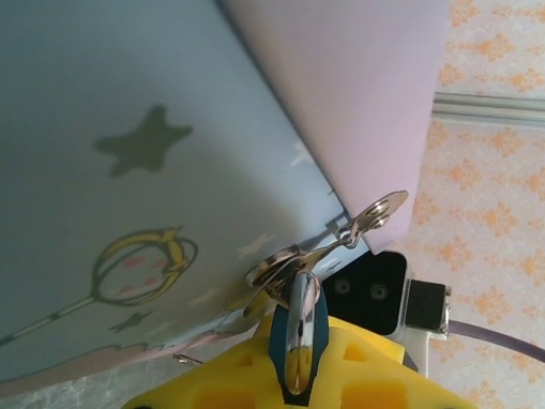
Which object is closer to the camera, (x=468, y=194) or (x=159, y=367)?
(x=159, y=367)

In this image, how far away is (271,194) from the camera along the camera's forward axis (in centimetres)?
6.9

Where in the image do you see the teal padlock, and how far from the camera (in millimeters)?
(297, 339), 75 millimeters

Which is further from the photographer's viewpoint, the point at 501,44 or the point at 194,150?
the point at 501,44

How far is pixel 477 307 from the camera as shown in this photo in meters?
0.644

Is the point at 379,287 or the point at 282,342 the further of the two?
the point at 379,287

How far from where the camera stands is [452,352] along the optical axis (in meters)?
0.632

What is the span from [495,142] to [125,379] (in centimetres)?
70.6

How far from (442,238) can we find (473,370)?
0.687 ft

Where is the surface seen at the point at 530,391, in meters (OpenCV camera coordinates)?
(0.375, 0.272, 0.590)

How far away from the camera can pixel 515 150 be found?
70.7 cm

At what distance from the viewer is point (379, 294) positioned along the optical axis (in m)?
0.199

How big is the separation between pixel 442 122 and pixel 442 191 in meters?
0.134

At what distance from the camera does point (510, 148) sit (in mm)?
710

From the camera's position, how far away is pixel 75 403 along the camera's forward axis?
8.08 inches

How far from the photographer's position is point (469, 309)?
2.120 ft

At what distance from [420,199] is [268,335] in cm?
68.5

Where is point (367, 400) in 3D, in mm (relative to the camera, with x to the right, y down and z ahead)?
(16, 34, 71)
